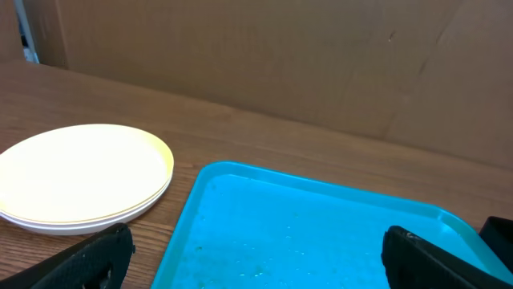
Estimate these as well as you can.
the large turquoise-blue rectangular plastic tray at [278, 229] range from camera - 32 cm
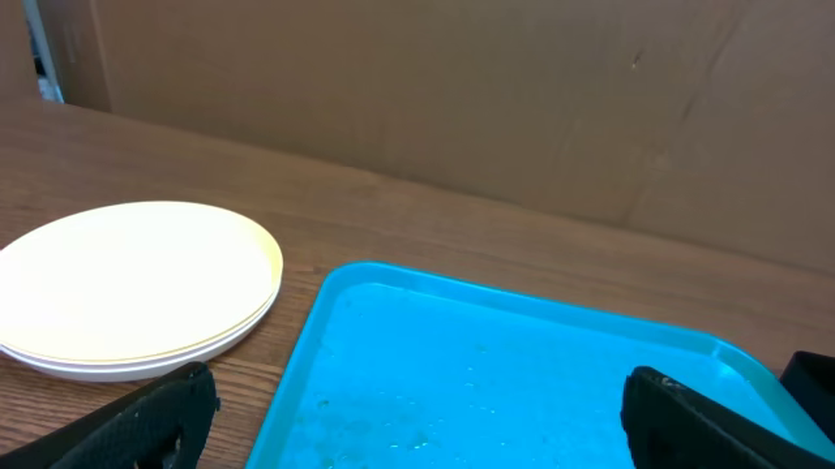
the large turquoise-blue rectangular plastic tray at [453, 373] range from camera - 32 cm
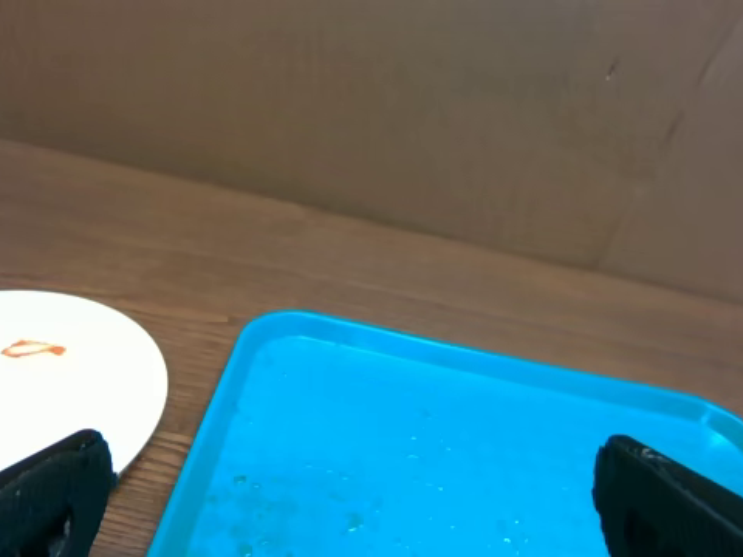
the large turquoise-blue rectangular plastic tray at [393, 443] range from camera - 32 cm
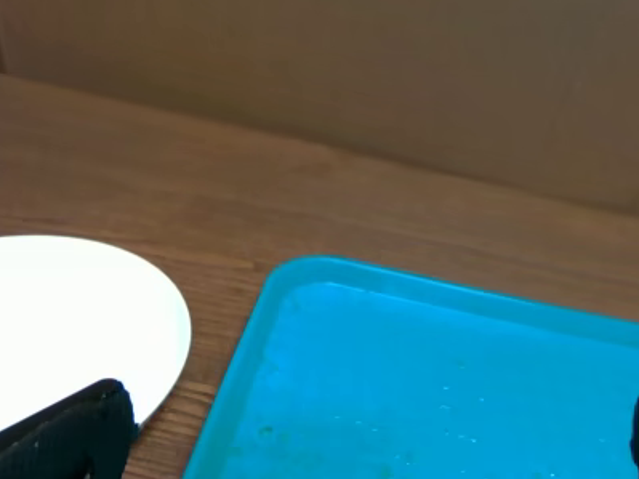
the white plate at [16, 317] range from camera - 30 cm
